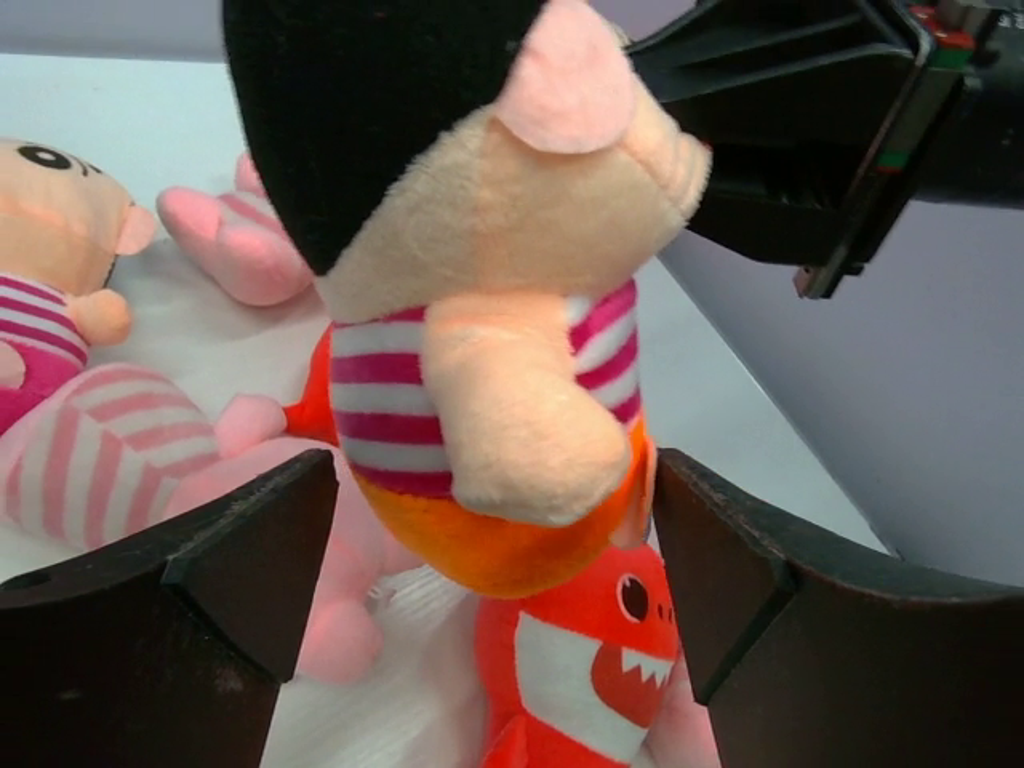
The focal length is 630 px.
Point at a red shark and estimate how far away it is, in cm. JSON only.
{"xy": [578, 656], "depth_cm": 29.3}
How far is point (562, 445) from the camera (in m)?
0.103
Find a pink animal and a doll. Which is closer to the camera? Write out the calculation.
Pink animal: pixel (229, 232), depth ≈ 36.7 cm
Doll: pixel (474, 192), depth ≈ 10.4 cm
Comparison: 10.4 < 36.7
Answer: doll
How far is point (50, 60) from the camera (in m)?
0.466
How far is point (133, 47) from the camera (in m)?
0.509
